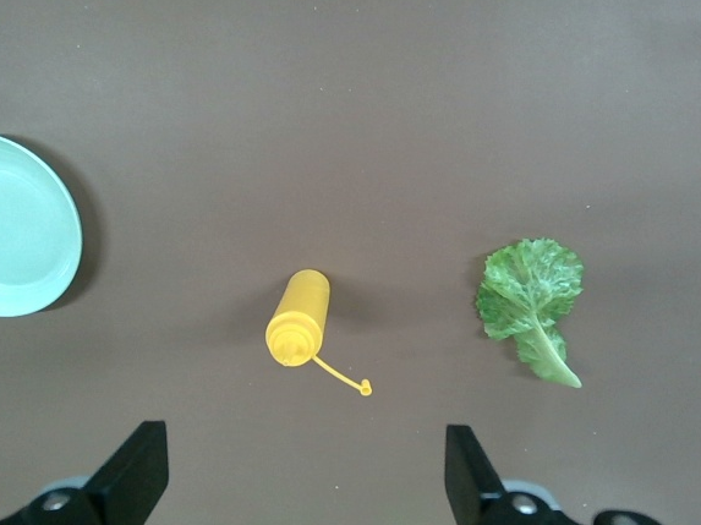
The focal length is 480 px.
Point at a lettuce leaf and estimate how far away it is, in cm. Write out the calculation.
Position in the image: (530, 285)
Opposite edges: (528, 364), (530, 240)
Size in the image = √((530 − 528)² + (364 − 240)²) = 124 px
Physical size ≈ 13.9 cm
Distance from the camera = focal length × physical size ÷ size in the image = 480 × 13.9 ÷ 124 = 53.8 cm
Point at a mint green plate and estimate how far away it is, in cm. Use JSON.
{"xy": [14, 223], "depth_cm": 51.3}
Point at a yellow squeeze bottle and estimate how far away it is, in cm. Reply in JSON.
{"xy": [294, 333], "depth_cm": 38.3}
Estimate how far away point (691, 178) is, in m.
0.488
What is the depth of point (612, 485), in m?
0.594
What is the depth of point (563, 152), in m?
0.484
